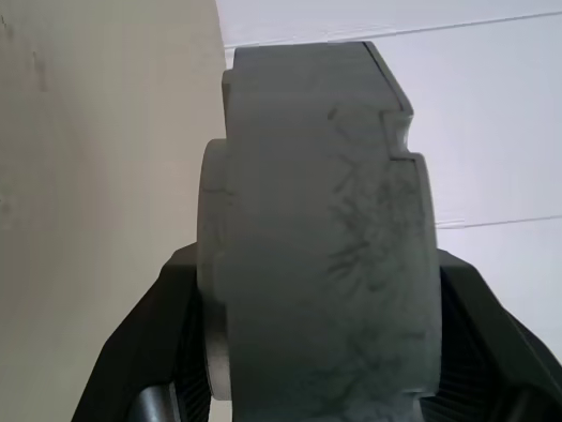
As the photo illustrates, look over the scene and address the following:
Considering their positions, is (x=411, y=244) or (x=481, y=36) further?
(x=481, y=36)

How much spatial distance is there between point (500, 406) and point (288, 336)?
0.100ft

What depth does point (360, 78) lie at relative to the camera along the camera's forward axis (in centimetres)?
8.5

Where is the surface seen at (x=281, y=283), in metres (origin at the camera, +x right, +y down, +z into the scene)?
(0.000, 0.011, 0.063)

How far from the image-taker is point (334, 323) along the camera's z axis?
0.062 m

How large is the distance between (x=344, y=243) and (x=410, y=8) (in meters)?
0.565

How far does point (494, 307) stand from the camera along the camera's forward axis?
0.069m

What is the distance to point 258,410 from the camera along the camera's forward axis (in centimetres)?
6.4

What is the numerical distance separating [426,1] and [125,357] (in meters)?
0.594

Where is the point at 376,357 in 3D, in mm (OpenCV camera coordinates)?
(14, 22, 63)

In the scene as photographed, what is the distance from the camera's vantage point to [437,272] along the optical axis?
6.6 cm

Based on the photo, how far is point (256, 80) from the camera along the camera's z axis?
0.084 metres

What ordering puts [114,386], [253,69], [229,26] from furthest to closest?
[229,26], [253,69], [114,386]

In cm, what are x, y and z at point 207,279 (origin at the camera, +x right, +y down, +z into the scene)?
(-1.2, 1.1, 6.7)

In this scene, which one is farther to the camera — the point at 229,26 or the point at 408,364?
the point at 229,26

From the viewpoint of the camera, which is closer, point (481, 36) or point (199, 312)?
point (199, 312)

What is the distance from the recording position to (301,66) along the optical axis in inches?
3.53

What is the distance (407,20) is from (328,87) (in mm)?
537

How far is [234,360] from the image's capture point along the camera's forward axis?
63 millimetres

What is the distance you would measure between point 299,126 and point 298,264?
0.082 feet

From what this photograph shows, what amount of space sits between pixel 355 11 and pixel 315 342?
0.553m

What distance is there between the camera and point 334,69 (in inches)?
3.50

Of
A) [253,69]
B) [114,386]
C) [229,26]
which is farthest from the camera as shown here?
[229,26]
